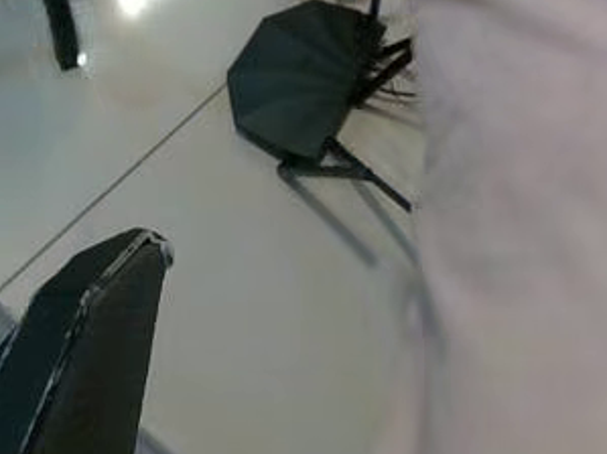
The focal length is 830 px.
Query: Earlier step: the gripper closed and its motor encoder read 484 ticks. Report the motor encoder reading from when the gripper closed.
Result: 484 ticks
Query: Let me know the depth of the point located at x=315, y=78.
Result: Roughly 918 mm
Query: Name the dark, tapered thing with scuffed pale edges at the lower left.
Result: A gripper finger
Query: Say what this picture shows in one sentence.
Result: A dark, many-sided object with thin leg-like parts sits on a glossy pale surface beside a large whitish, soft-looking area.
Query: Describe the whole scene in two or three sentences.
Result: A glossy pale surface with a thin dark line across it fills much of the view, and a dark faceted object with thin black arms rests near the top. A blurry whitish expanse covers the right side. A dark gripper finger with worn edges reaches in from the lower left.
